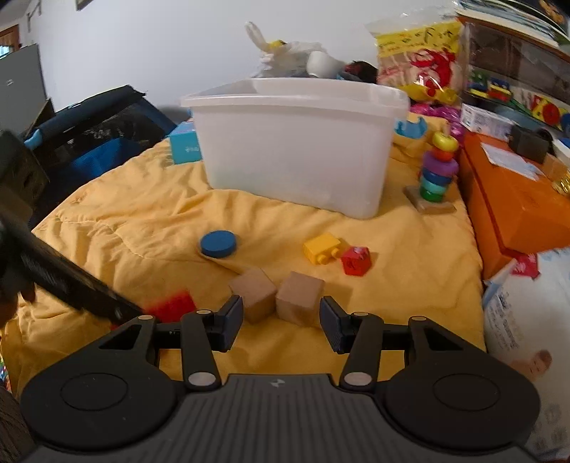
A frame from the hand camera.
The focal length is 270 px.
Keeping the yellow cloth located at 133,227 where it is, which way must the small yellow brick located at 323,248 be moved to reach it, right or left? Answer: left
For grasp planning: is the width of the small yellow brick located at 323,248 less than 10 mm? Answer: no
